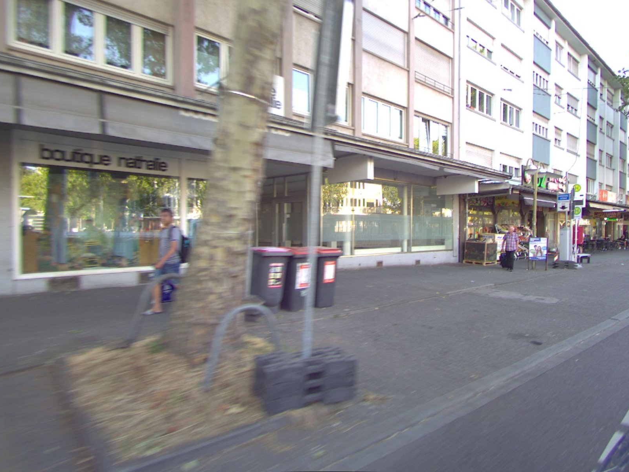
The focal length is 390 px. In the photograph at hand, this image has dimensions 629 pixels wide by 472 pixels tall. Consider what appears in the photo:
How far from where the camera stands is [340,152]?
449 inches

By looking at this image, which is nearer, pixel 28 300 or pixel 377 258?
pixel 28 300

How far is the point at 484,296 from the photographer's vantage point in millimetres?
8650

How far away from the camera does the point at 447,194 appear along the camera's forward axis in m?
17.3

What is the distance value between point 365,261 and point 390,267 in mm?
885

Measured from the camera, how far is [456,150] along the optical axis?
17064 mm

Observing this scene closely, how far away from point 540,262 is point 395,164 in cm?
915

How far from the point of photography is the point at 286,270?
6525 millimetres

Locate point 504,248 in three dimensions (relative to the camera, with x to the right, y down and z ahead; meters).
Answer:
(7.28, 0.45, 14.64)

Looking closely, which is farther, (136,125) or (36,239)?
(36,239)

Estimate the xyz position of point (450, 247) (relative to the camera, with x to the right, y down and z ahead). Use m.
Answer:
(5.96, 0.49, 16.82)

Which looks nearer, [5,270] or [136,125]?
[136,125]

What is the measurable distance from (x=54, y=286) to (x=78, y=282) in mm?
395

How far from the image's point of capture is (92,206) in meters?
9.11

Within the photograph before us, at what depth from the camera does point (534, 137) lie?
72.1 ft

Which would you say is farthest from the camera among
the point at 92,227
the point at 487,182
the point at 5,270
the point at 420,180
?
the point at 487,182

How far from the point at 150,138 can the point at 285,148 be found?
279 cm

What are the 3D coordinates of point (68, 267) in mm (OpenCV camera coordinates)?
(-5144, 624, 8418)

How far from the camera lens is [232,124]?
11.5 feet

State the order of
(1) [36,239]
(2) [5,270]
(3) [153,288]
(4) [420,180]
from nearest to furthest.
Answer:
(3) [153,288]
(2) [5,270]
(1) [36,239]
(4) [420,180]

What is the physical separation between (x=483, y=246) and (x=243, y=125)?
15393mm

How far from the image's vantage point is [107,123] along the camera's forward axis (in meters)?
6.14

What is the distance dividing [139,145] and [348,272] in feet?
20.6
